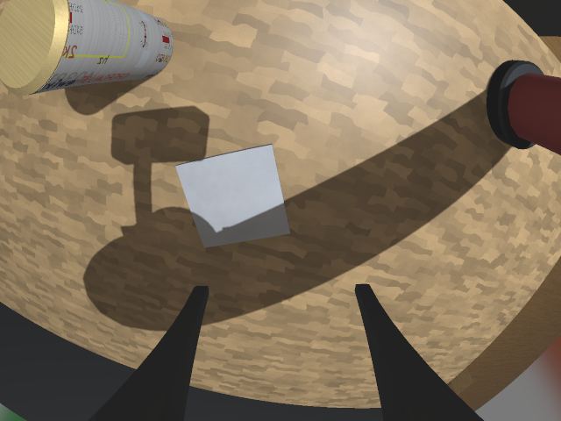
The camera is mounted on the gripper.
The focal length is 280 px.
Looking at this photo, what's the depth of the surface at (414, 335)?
Approximately 34.5 centimeters.
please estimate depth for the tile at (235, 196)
Approximately 24.0 centimeters.
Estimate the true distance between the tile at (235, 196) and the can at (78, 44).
Approximately 17.4 centimeters.
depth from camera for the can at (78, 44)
Approximately 8.1 centimeters.
